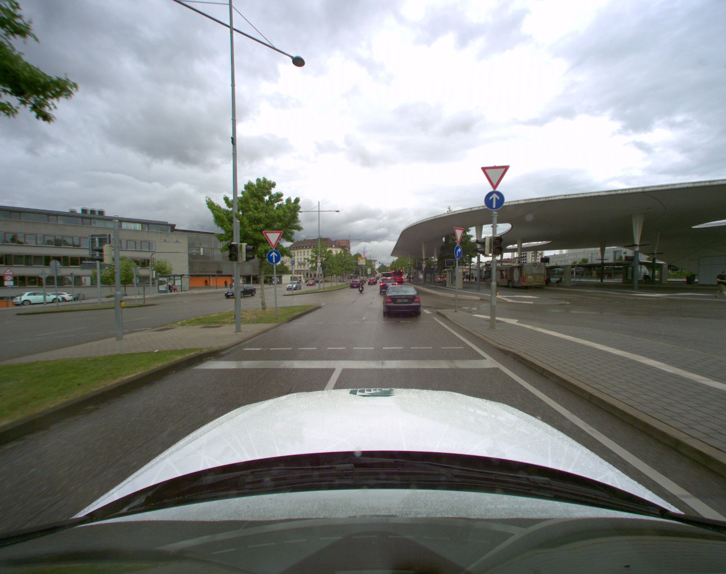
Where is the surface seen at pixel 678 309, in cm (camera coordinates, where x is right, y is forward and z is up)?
(1372, 1200, -103)

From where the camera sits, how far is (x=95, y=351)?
6.65 metres

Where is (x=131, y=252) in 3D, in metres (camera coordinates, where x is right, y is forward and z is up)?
(-43.20, 49.60, 5.88)

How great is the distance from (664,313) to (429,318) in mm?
9415

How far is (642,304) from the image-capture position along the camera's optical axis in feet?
45.5

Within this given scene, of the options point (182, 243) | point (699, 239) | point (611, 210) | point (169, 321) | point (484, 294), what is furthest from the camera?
point (182, 243)

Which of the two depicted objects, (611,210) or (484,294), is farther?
(611,210)

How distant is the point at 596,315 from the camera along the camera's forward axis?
10800mm

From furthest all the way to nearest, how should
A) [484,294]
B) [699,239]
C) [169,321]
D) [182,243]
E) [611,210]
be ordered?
1. [182,243]
2. [699,239]
3. [611,210]
4. [484,294]
5. [169,321]

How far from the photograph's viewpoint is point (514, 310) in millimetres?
12825

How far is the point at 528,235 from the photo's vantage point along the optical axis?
3861cm

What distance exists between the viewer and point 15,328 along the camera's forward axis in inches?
451

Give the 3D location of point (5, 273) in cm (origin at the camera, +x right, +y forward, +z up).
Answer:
(-5513, 4132, 176)

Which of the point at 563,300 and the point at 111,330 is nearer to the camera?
the point at 111,330

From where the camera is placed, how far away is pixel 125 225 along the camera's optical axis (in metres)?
50.5

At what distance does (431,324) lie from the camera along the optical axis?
375 inches

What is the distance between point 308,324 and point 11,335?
10.6 meters

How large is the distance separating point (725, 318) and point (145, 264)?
68.1 m

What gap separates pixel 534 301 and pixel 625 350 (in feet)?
40.2

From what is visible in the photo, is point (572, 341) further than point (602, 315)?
No

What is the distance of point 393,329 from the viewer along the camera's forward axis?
858cm

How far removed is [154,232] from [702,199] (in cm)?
7251

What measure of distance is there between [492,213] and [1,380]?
11.0m
